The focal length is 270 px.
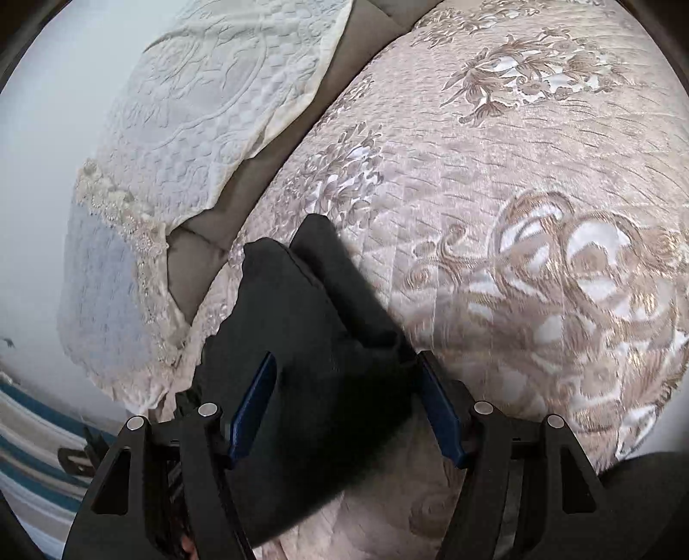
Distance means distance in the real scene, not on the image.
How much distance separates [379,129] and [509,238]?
0.647ft

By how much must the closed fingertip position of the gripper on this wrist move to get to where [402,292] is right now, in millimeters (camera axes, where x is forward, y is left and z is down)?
(9, -31, -34)

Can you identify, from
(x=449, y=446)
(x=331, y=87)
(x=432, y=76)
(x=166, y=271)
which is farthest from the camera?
(x=166, y=271)

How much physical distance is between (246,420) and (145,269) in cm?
62.0

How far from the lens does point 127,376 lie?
59.9 cm

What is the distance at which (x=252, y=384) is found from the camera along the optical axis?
84 millimetres

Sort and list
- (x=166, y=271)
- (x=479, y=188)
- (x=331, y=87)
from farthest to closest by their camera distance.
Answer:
(x=166, y=271), (x=331, y=87), (x=479, y=188)

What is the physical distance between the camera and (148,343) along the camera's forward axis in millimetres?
561

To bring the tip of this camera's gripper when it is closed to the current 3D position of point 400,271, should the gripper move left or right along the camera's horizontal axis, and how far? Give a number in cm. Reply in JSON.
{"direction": "right", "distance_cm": 3.1}

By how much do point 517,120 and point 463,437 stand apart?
0.170 m

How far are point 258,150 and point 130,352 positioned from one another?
647 millimetres

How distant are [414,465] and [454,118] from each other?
219mm

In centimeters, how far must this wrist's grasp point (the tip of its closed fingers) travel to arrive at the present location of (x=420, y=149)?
15.7

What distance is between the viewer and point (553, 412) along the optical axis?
0.206ft

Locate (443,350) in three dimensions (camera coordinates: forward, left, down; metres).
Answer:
(0.108, -0.044, 0.027)

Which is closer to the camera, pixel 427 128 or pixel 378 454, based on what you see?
pixel 378 454

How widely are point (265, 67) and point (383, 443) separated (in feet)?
1.959

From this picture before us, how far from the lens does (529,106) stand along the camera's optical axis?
0.105 m

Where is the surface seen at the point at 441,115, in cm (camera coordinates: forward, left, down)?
(16.8, -7.8, -13.7)

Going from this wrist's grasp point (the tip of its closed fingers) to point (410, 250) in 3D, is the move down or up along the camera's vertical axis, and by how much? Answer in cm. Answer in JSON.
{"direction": "up", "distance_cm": 5.8}

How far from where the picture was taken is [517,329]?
0.086 m

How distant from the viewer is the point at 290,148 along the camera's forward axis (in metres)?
0.471

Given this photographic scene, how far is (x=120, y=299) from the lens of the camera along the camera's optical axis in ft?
1.671

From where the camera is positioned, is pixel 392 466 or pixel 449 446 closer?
pixel 449 446

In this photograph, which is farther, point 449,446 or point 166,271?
point 166,271

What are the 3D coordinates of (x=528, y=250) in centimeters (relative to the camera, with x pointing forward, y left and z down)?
(9.2, -7.9, -1.6)

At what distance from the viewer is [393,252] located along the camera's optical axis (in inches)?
6.11
